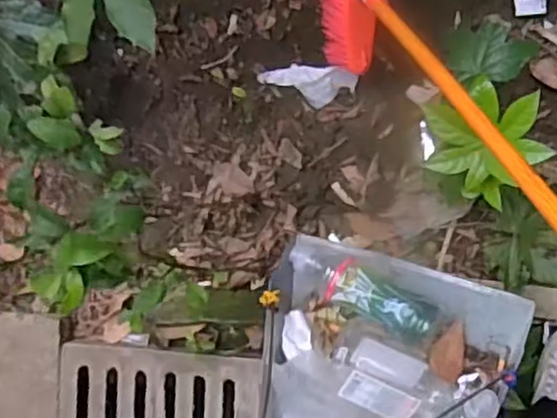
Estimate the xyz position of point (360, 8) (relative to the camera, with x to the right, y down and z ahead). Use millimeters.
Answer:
(120, -288, 971)

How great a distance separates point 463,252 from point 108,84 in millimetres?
673

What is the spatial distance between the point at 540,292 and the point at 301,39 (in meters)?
0.586

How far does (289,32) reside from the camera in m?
1.169

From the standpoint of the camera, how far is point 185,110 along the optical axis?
1.246m

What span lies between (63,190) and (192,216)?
0.222m

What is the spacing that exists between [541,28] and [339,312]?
56.0 cm

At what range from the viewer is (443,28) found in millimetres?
1068

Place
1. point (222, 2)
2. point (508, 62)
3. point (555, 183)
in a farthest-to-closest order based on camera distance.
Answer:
point (222, 2) > point (555, 183) > point (508, 62)

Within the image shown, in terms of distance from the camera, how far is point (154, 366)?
1251 mm

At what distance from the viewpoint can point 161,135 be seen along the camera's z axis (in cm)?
127.6

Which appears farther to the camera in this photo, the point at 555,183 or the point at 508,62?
the point at 555,183

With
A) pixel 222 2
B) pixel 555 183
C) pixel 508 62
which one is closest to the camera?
pixel 508 62

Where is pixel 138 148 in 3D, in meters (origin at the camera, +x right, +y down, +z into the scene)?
(-0.239, -0.110, 1.292)

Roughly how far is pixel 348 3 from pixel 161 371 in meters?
0.698

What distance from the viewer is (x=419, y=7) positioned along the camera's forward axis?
1062mm

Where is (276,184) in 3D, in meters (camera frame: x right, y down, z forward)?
(0.002, -0.044, 1.214)

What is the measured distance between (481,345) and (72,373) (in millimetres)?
726

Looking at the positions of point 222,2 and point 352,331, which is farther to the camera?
point 222,2

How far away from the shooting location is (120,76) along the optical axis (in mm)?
1251

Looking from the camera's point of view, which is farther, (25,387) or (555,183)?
(25,387)

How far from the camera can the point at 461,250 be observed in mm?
1134

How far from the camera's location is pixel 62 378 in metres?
1.283
